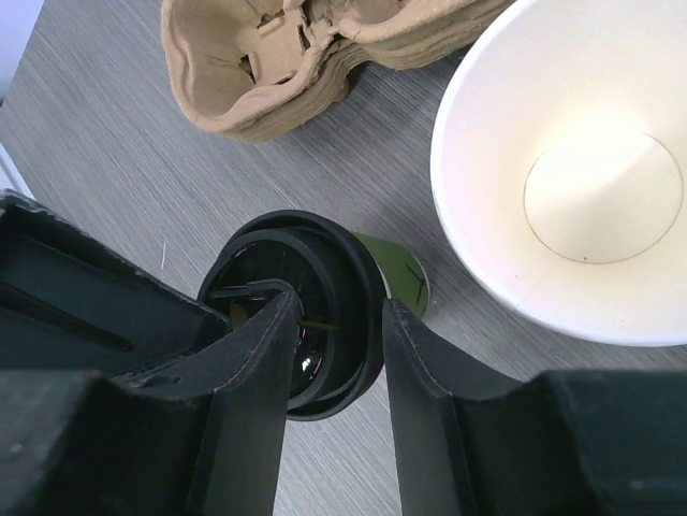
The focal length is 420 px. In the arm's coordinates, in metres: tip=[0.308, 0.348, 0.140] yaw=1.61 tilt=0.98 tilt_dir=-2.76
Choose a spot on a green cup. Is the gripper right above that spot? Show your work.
Green cup: at (404, 274)
Going straight down, the gripper lands at: (338, 308)
Error right in the image ≈ -0.001 m
Error up in the image ≈ 0.011 m
Image right, in the arm's axes = (cos(yaw), sin(yaw)) = (cos(1.61), sin(1.61)) = (-0.039, 0.999)
Image up, in the arm's axes = (-sin(yaw), cos(yaw)) = (-0.999, -0.039)
Move = error right · image right + error up · image up = -0.001 · (-0.039, 0.999) + 0.011 · (-0.999, -0.039) = (-0.011, -0.001) m
Target = tip + move = (0.308, 0.348) + (-0.011, -0.001) = (0.297, 0.347) m
Distance to move = √((-0.011)² + (-0.001)²) = 0.011 m
Lined up (within 0.02 m)? 0.011 < 0.02, so yes
